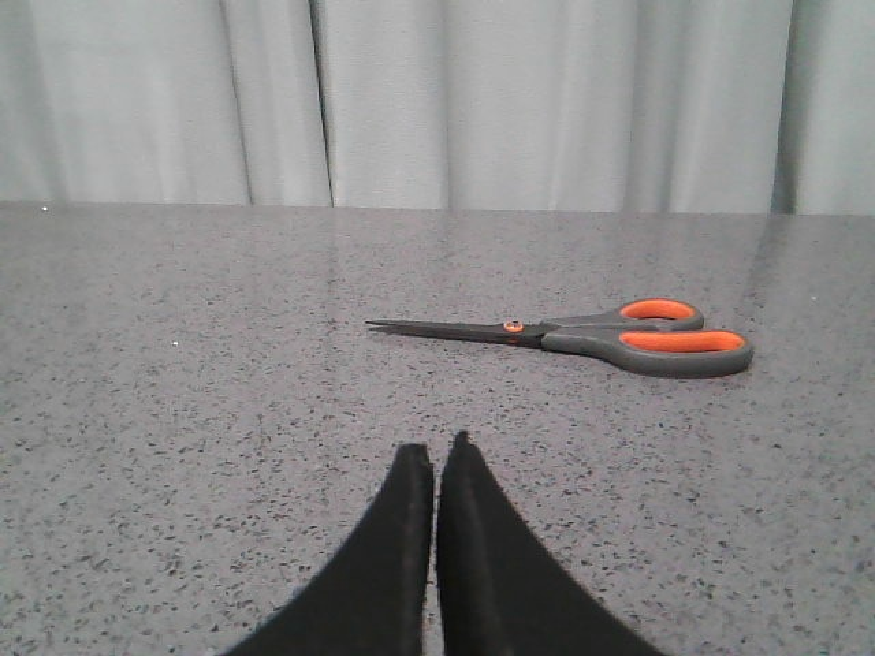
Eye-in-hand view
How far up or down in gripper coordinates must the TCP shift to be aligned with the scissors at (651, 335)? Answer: 6.7 cm down.
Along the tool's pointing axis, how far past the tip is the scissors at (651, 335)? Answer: About 22.2 cm.
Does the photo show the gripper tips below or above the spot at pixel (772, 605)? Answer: Above.
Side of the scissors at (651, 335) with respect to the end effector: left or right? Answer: Right.
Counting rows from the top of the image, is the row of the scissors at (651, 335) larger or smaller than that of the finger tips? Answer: Smaller.
